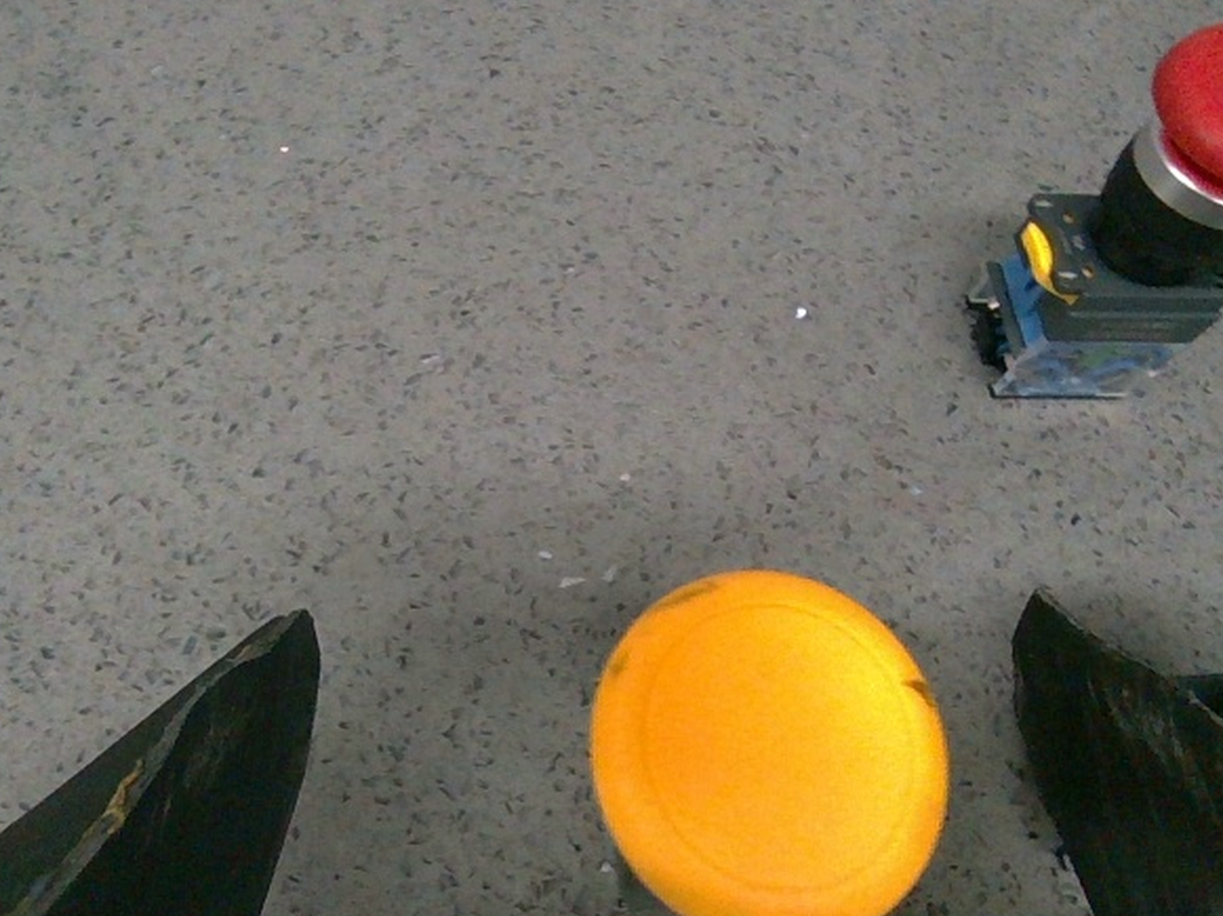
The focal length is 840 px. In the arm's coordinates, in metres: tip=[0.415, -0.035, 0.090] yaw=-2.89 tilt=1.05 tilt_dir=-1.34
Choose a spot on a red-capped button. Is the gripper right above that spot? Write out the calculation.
Red-capped button: pixel (1186, 127)
Going straight down, the gripper lands at: (658, 607)
Offset right in the image ≈ 0.088 m
Offset up in the image ≈ 0.080 m
Image right, in the arm's axes = (cos(yaw), sin(yaw)) = (cos(-2.89), sin(-2.89)) = (-0.969, -0.249)
Image up, in the arm's axes = (-sin(yaw), cos(yaw)) = (0.249, -0.969)
Move = offset right × image right + offset up × image up = 0.088 × (-0.969, -0.249) + 0.080 × (0.249, -0.969) = (-0.065, -0.099) m
Target = tip + move = (0.415, -0.035) + (-0.065, -0.099) = (0.350, -0.134) m
Distance to move = √((-0.065)² + (-0.099)²) = 0.118 m
Lined up (within 0.02 m)? 0.118 ≥ 0.02, so no
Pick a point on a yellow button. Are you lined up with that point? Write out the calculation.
Yellow button: pixel (769, 754)
Going straight down, the gripper lands at: (658, 607)
Offset right in the image ≈ 0.009 m
Offset up in the image ≈ -0.019 m
Image right, in the arm's axes = (cos(yaw), sin(yaw)) = (cos(-2.89), sin(-2.89)) = (-0.969, -0.249)
Image up, in the arm's axes = (-sin(yaw), cos(yaw)) = (0.249, -0.969)
Move = offset right × image right + offset up × image up = 0.009 × (-0.969, -0.249) + (-0.019) × (0.249, -0.969) = (-0.013, 0.016) m
Target = tip + move = (0.415, -0.035) + (-0.013, 0.016) = (0.402, -0.019) m
Distance to move = √((-0.013)² + 0.016²) = 0.021 m
Lined up (within 0.02 m)? 0.021 ≥ 0.02, so no
